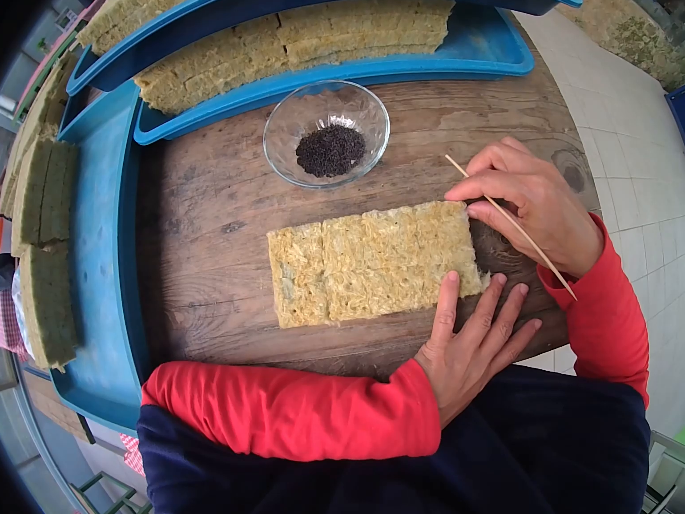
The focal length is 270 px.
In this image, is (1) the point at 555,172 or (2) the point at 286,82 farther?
(2) the point at 286,82

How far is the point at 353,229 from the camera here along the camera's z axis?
0.645 ft

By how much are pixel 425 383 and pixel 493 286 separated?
3.78 inches

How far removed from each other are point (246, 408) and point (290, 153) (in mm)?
194

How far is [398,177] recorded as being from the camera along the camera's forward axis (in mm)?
219

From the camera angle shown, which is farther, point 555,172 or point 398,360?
point 398,360

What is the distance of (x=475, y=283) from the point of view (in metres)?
0.19

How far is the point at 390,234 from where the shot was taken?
0.19 metres

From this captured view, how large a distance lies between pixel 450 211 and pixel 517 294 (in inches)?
3.65

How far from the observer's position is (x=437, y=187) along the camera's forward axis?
0.22 m

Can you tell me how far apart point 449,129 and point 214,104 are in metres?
0.21

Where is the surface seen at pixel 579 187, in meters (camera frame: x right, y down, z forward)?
(0.246, -0.076, 0.199)

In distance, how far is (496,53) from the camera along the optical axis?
20.6 cm

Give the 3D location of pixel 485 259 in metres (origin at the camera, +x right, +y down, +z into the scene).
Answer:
(0.120, 0.002, 0.208)

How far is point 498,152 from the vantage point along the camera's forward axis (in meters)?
0.16

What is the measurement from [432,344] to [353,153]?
0.525 ft

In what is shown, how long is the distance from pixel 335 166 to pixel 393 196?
5.4 cm

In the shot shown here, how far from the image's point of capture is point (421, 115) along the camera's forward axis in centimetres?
22.0

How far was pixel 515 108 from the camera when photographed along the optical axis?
0.694 ft

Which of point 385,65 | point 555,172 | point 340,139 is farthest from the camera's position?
point 340,139

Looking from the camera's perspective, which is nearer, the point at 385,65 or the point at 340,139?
the point at 385,65

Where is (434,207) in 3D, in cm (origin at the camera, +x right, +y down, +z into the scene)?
(6.8, -3.7, 19.3)

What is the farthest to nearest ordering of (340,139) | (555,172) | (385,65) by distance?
(340,139)
(385,65)
(555,172)
